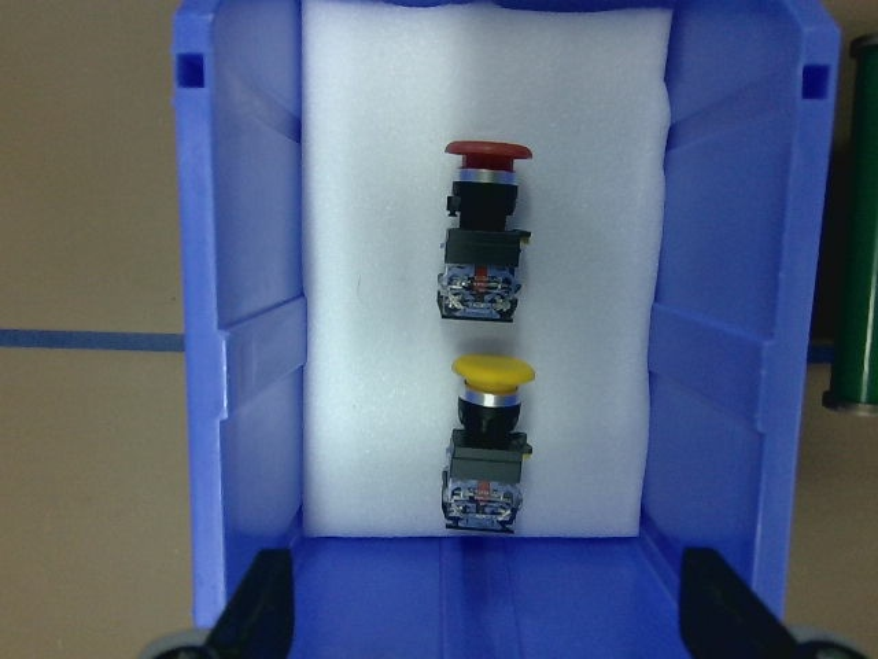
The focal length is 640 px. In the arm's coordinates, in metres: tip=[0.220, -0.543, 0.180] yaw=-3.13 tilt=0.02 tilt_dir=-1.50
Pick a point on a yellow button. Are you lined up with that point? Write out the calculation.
Yellow button: pixel (487, 440)
Spot straight below the gripper: (472, 431)
Offset right in the picture ≈ 0.007 m
Offset up in the picture ≈ -0.004 m
Picture right, in the arm's axes = (cos(yaw), sin(yaw)) = (cos(-3.13), sin(-3.13)) = (-1.000, -0.012)
Picture up, in the arm's axes = (-sin(yaw), cos(yaw)) = (0.012, -1.000)
Move = offset right * picture right + offset up * picture up = 0.007 * (-1.000, -0.012) + (-0.004) * (0.012, -1.000) = (-0.007, 0.004) m
Target = tip + move = (0.220, -0.543) + (-0.007, 0.004) = (0.213, -0.539) m
Distance to move = sqrt((-0.007)^2 + 0.004^2) = 0.008 m
Lined up (within 0.02 m)? 0.008 < 0.02, so yes
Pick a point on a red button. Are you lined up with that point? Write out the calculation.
Red button: pixel (480, 227)
Spot straight below the gripper: (472, 431)
Offset right in the picture ≈ 0.005 m
Offset up in the picture ≈ 0.091 m
Picture right, in the arm's axes = (cos(yaw), sin(yaw)) = (cos(-3.13), sin(-3.13)) = (-1.000, -0.012)
Picture up, in the arm's axes = (-sin(yaw), cos(yaw)) = (0.012, -1.000)
Move = offset right * picture right + offset up * picture up = 0.005 * (-1.000, -0.012) + 0.091 * (0.012, -1.000) = (-0.004, -0.091) m
Target = tip + move = (0.220, -0.543) + (-0.004, -0.091) = (0.216, -0.634) m
Distance to move = sqrt((-0.004)^2 + (-0.091)^2) = 0.091 m
Lined up (within 0.02 m)? 0.091 >= 0.02, so no
